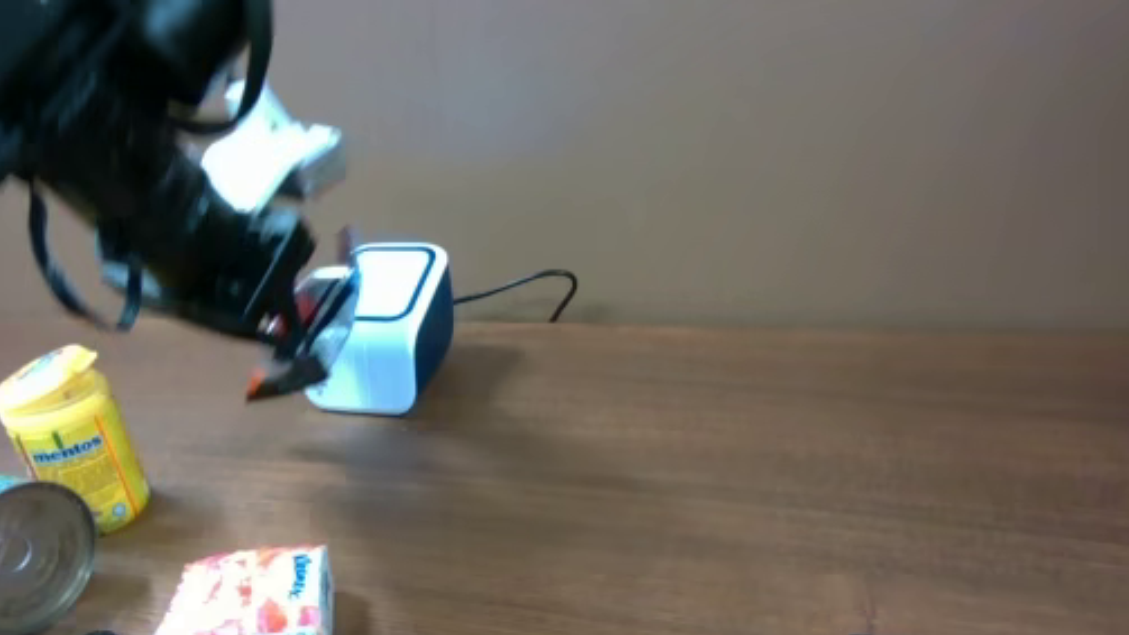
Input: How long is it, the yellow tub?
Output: Approximately 10.3 cm.
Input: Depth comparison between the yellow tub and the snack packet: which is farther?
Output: The yellow tub.
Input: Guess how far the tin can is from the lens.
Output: Approximately 33.7 cm.
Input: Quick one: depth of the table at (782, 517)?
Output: Approximately 38.2 cm.
